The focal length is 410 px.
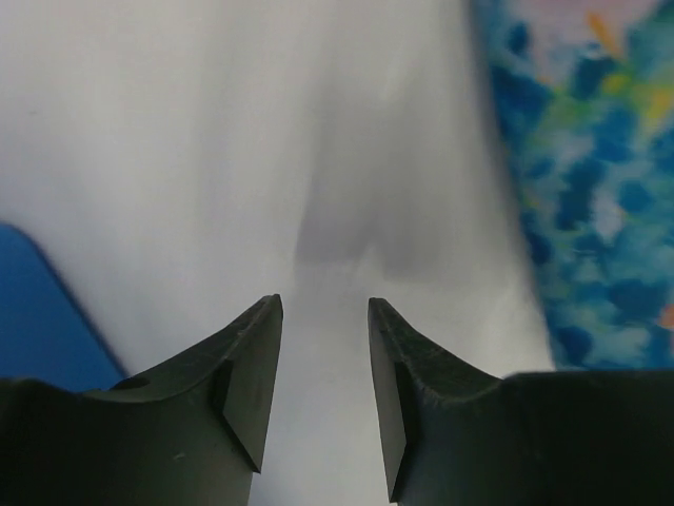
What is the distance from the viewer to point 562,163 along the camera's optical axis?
0.399 feet

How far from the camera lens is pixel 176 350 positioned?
8.05 inches

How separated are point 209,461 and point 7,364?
15.4 cm

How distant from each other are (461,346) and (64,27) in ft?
0.617

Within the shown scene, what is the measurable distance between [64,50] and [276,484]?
232 millimetres

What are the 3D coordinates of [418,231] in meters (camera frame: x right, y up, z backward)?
(0.028, 0.010, -0.147)

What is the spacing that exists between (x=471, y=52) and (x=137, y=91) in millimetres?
115

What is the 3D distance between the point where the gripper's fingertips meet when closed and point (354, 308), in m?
0.023

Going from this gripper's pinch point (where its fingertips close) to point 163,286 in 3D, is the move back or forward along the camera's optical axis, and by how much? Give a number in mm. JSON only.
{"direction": "forward", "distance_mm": 38}

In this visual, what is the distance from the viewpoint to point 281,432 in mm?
215

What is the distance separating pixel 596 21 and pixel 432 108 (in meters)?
0.046

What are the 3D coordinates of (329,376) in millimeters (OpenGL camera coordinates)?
(-5, -54, -189)

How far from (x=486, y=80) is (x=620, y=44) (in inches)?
1.31

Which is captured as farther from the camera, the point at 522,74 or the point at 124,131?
the point at 124,131

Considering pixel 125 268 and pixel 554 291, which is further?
pixel 125 268

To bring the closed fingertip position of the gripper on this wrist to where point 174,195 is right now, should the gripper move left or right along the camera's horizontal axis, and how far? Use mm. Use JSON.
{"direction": "left", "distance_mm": 61}

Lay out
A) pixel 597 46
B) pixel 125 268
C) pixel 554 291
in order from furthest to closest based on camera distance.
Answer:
1. pixel 125 268
2. pixel 554 291
3. pixel 597 46

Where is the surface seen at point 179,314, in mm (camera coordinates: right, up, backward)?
(-76, -26, -193)

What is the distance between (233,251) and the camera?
0.170 metres

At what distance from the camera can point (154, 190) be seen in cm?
16.6

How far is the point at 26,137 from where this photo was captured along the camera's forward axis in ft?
0.554

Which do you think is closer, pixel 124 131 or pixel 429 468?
pixel 429 468

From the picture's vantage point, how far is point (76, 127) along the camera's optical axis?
161mm

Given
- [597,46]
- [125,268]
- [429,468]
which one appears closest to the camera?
[429,468]

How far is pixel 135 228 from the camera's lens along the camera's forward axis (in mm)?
177

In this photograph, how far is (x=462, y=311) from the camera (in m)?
0.158

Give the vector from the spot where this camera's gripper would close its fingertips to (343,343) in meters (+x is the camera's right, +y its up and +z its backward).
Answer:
(0.007, -0.020, -0.029)
